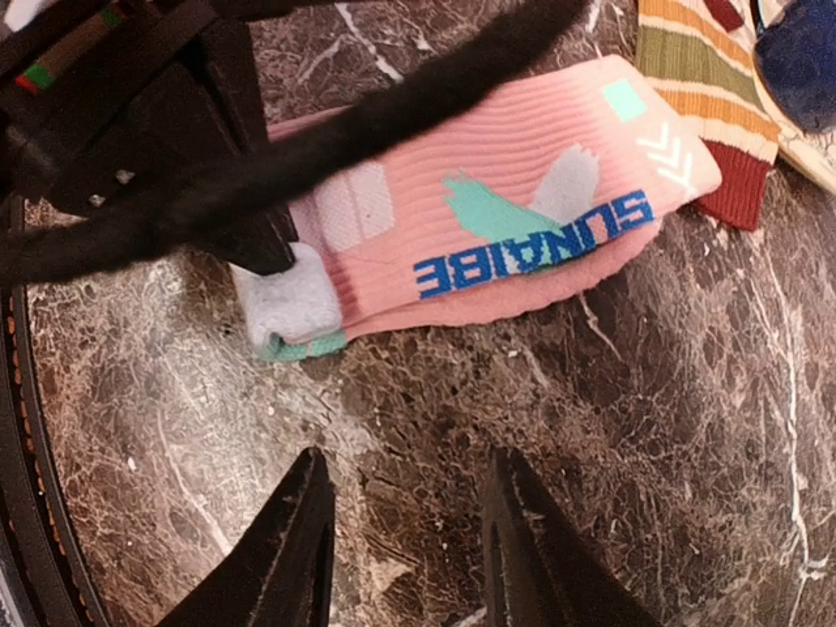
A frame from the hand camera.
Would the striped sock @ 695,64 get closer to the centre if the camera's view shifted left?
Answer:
no
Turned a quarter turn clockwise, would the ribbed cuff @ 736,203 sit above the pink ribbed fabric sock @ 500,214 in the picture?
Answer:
no
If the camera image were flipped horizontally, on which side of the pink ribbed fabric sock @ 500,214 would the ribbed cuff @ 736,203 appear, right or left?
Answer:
left
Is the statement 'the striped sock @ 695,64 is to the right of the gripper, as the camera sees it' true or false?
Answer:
true
